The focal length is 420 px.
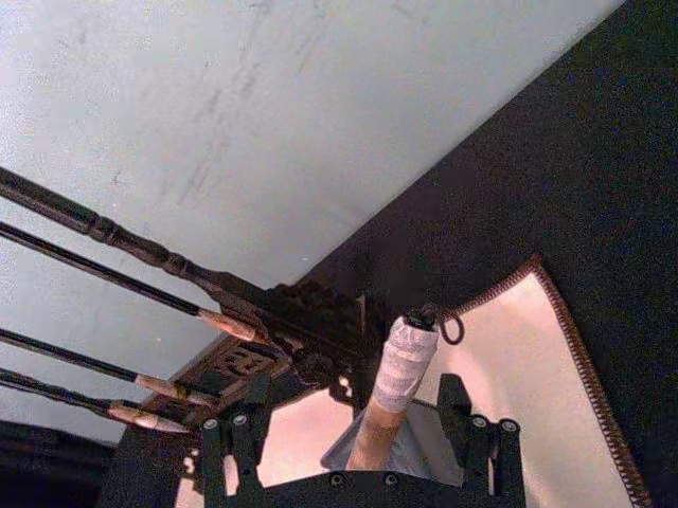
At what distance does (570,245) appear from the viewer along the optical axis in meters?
0.228

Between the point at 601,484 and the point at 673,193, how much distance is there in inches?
5.36

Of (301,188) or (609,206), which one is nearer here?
(609,206)

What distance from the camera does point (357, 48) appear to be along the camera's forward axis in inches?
12.00

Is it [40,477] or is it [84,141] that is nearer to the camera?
[84,141]

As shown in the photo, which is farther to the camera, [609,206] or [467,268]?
[467,268]

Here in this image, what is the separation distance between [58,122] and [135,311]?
0.290 meters

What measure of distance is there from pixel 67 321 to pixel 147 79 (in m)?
0.428

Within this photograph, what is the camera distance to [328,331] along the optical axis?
28.4 cm

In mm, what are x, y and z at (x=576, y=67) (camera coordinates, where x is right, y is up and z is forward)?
(163, 127, 280)

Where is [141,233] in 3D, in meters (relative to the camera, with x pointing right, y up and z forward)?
(-0.213, 0.023, 0.453)

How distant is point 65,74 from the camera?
1.059 feet

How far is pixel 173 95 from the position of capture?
1.098 feet

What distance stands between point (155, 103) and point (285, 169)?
12.1 centimetres

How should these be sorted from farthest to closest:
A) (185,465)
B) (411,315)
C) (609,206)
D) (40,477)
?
(40,477) > (185,465) > (609,206) > (411,315)

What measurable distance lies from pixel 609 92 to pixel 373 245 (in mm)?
214

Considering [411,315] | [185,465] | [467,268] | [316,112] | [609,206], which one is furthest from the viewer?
[185,465]

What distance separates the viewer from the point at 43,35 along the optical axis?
0.301m

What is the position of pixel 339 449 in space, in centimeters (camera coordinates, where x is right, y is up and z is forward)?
(0.1, -10.6, 22.5)

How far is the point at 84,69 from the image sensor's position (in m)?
0.319

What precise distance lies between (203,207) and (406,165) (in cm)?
20.6

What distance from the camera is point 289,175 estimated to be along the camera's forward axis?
1.284 ft

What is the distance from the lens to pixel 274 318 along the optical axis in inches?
10.20
